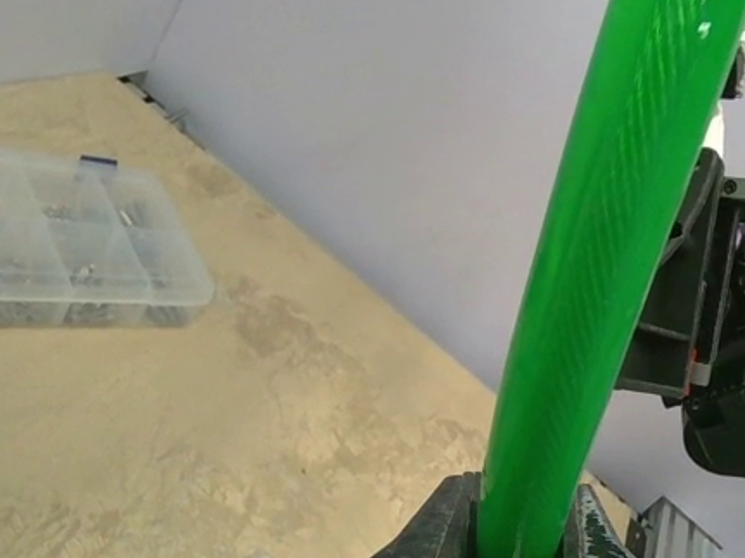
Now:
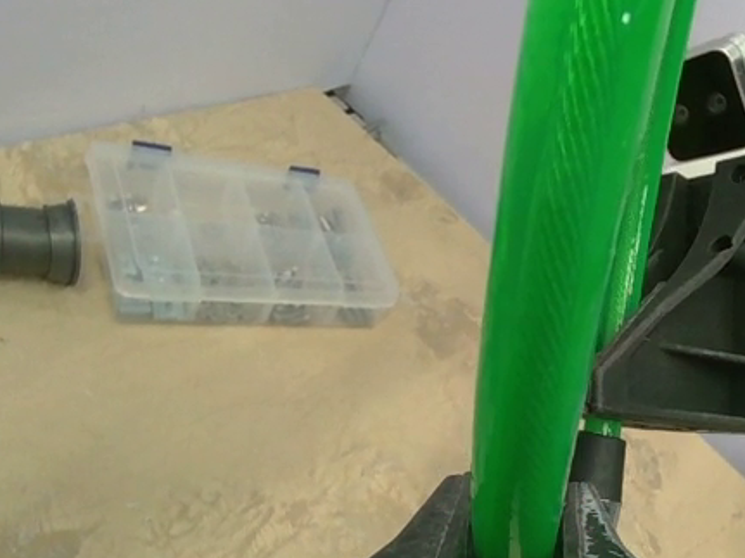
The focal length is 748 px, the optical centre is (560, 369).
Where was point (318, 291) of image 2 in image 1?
[122, 289]
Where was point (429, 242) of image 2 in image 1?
[244, 238]
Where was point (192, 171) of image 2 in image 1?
out of view
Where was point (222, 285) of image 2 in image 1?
[4, 284]
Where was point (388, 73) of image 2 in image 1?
[190, 60]
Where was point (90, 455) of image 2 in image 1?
out of view
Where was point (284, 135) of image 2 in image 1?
[72, 122]
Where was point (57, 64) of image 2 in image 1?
out of view
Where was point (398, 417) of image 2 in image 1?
[218, 418]
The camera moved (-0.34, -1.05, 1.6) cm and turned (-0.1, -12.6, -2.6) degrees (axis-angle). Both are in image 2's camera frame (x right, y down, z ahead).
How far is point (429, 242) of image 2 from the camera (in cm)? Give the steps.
Same point in image 1: (244, 238)
Lens distortion: small
Without the rotation = (244, 238) rotated by (0.1, 12.6, 2.6) degrees = (430, 235)
Shift in y = 235 - 242 = -7 px, too small to triangulate
Depth by eye ~ 73.3 cm
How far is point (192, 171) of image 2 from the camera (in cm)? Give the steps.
Same point in image 1: out of view, so can't triangulate
Depth by eye ~ 55.5 cm
